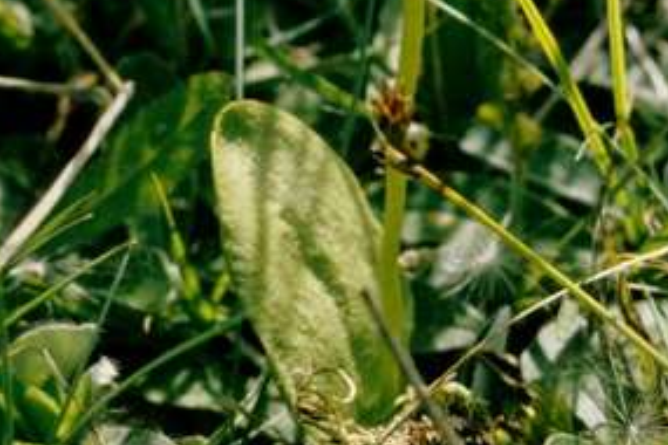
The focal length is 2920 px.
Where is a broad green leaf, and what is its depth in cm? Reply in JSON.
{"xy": [303, 261], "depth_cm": 37.7}
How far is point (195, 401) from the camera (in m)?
0.381
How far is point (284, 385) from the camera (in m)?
0.370
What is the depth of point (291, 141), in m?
0.377
